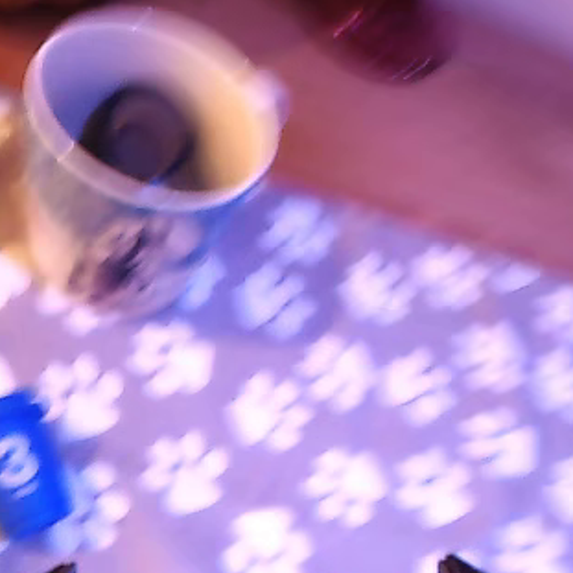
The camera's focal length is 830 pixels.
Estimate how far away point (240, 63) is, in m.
0.423
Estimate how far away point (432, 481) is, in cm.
33.7
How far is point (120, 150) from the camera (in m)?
0.305
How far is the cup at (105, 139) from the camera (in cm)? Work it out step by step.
Physical span ≈ 7.6 cm
Endpoints: (24, 83), (224, 222)
Span in pixels = sqrt((224 - 24)^2 + (222 - 83)^2) = 244 px
Distance from the camera = focal length * physical span / span in pixels = 830 * 7.6 / 244 = 25.9 cm
